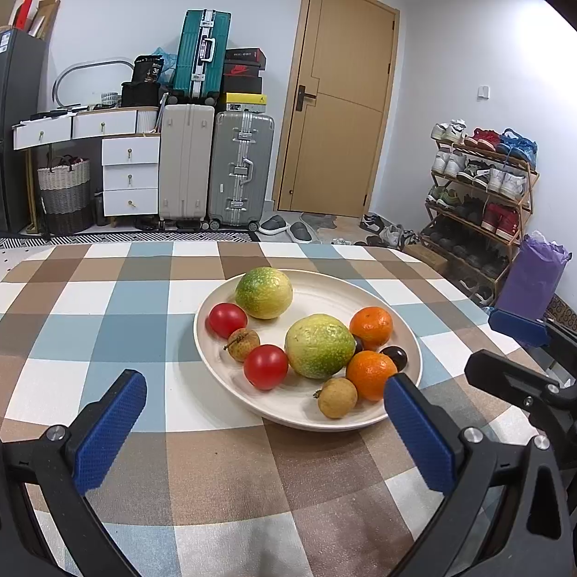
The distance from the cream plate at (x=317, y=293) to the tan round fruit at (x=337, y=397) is 158 mm.
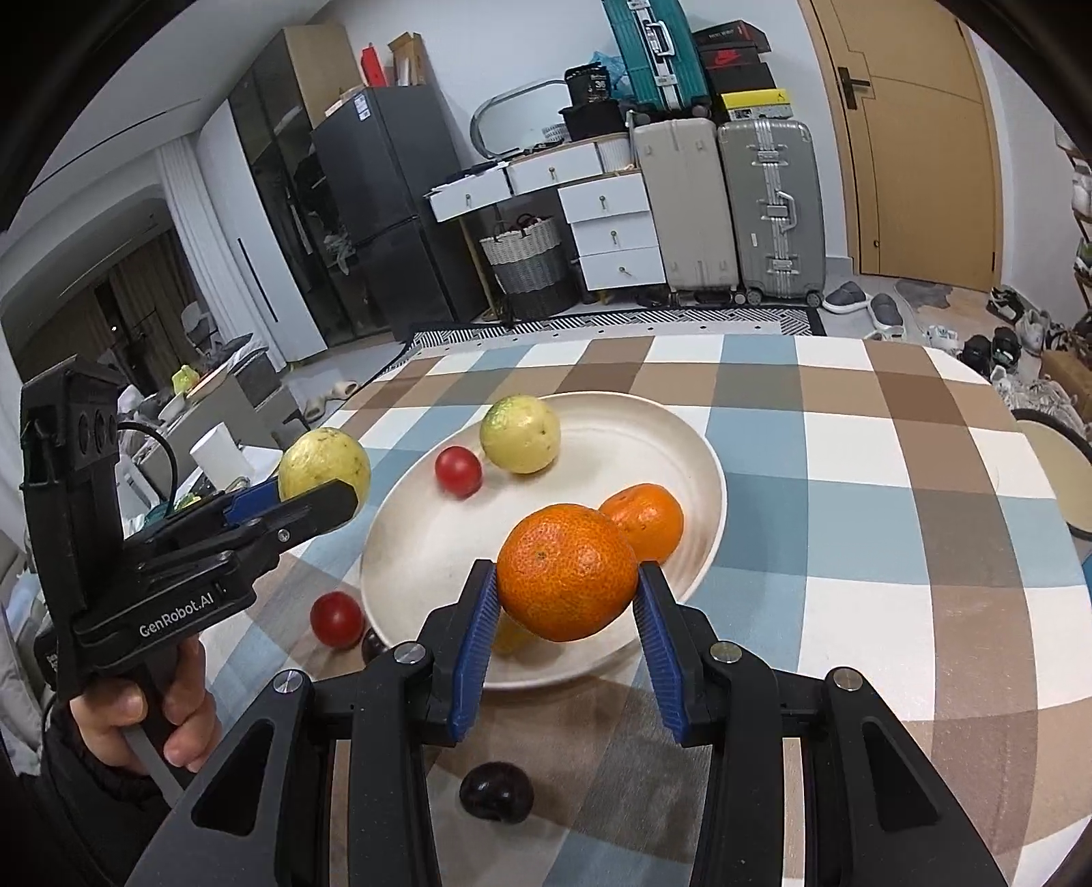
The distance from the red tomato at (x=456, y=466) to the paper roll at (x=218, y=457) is 643 mm.
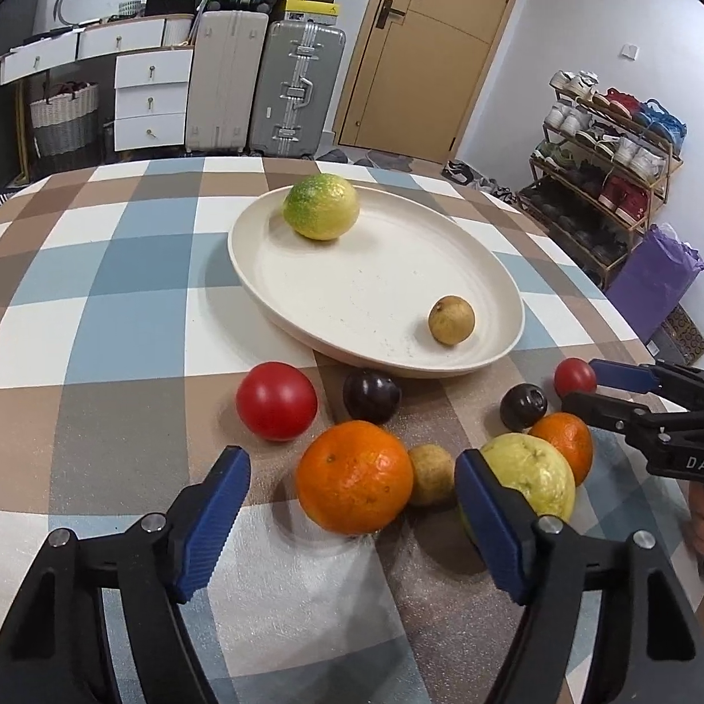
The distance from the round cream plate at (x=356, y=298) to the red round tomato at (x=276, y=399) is 105 mm.
